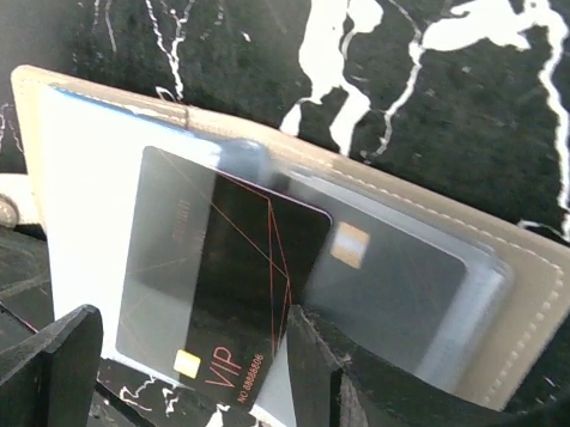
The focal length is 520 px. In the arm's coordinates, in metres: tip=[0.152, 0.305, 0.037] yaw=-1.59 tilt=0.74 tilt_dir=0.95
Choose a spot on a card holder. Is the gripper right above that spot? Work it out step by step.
Card holder: at (551, 273)
Where the gripper would land: (215, 299)
Offset right in the picture ≈ 0.080 m
Offset up in the picture ≈ 0.030 m
Picture right, in the arm's axes = (cos(yaw), sin(yaw)) = (cos(-1.59), sin(-1.59)) = (-0.019, -1.000)
Picture up, in the arm's axes = (-sin(yaw), cos(yaw)) = (1.000, -0.019)
Move = offset right × picture right + offset up × picture up = 0.080 × (-0.019, -1.000) + 0.030 × (1.000, -0.019) = (0.028, -0.081) m
Target = tip + move = (0.152, 0.305) + (0.028, -0.081) = (0.180, 0.224) m
Distance to move = √(0.028² + (-0.081)²) = 0.086 m
Lined up (within 0.02 m)? 0.086 ≥ 0.02, so no
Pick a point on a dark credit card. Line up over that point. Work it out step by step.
Dark credit card: at (226, 238)
Where the gripper would land: (215, 299)
Offset right in the picture ≈ 0.005 m
Offset up in the picture ≈ 0.021 m
Picture right, in the arm's axes = (cos(yaw), sin(yaw)) = (cos(-1.59), sin(-1.59)) = (-0.019, -1.000)
Picture up, in the arm's axes = (-sin(yaw), cos(yaw)) = (1.000, -0.019)
Move = offset right × picture right + offset up × picture up = 0.005 × (-0.019, -1.000) + 0.021 × (1.000, -0.019) = (0.021, -0.005) m
Target = tip + move = (0.152, 0.305) + (0.021, -0.005) = (0.173, 0.300) m
Distance to move = √(0.021² + (-0.005)²) = 0.022 m
Lined up before the move (within 0.02 m)? 0.022 ≥ 0.02, so no
